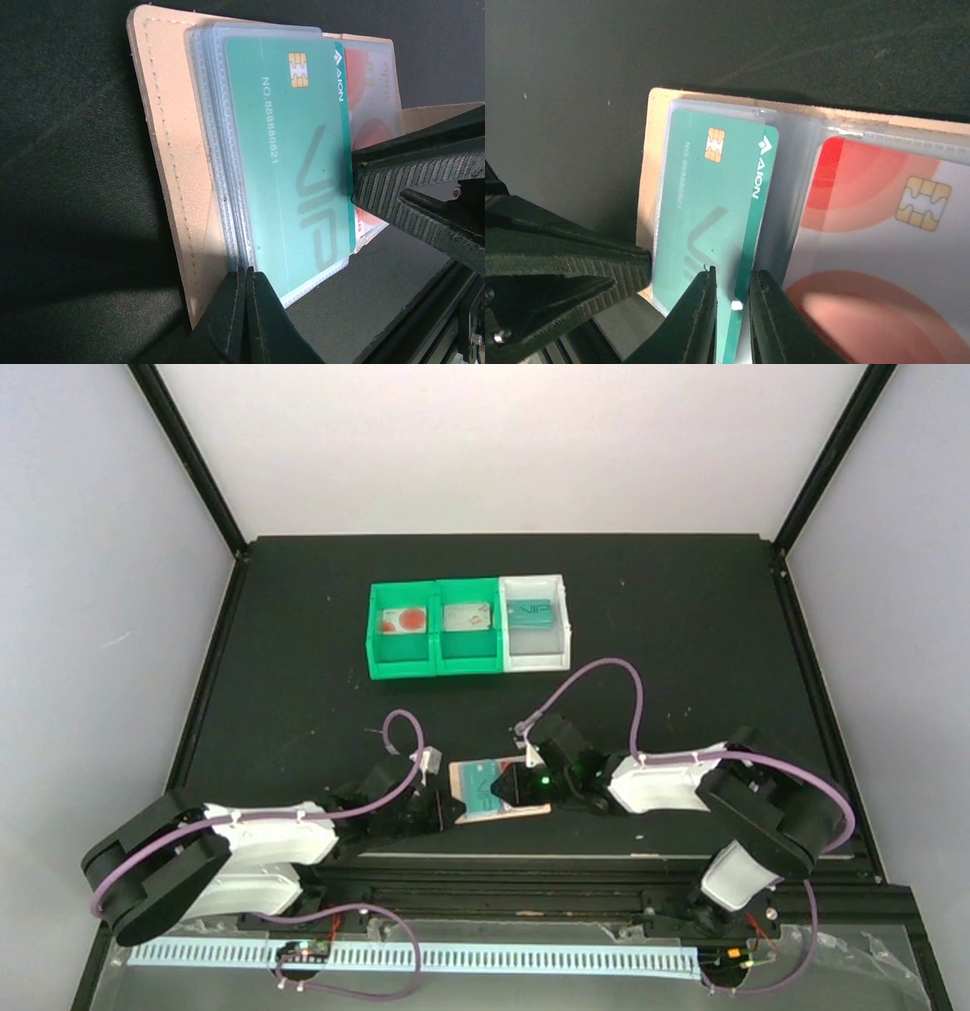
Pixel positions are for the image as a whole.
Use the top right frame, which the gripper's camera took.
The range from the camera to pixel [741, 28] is 11.1 cm.
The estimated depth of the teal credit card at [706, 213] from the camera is 10.5 cm.
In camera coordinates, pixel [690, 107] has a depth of 10.9 cm.
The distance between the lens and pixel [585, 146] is 19.5 cm.
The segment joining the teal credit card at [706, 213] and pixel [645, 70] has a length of 8.8 cm.
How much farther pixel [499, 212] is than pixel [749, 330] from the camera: 3.3 cm.
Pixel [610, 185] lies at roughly 17.5 cm from the camera.
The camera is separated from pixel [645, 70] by 15.0 cm.
